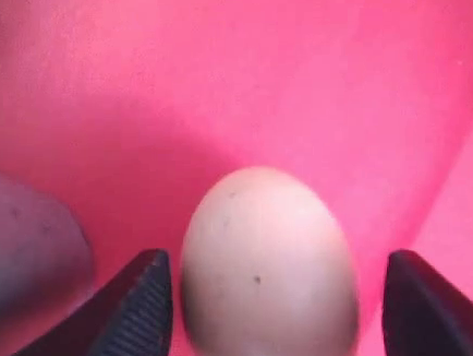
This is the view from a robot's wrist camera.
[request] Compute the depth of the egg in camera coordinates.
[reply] approx. 0.105 meters
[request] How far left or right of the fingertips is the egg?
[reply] left by 0.003 meters
